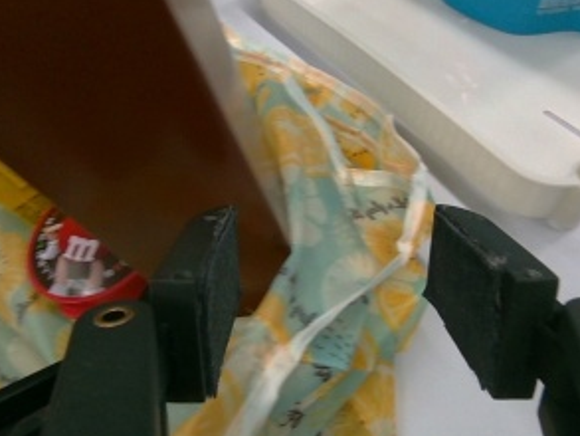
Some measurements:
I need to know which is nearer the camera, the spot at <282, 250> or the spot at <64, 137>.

the spot at <64, 137>

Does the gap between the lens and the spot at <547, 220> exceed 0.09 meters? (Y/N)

Y

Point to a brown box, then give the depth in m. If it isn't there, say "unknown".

<68, 108>, 0.086 meters

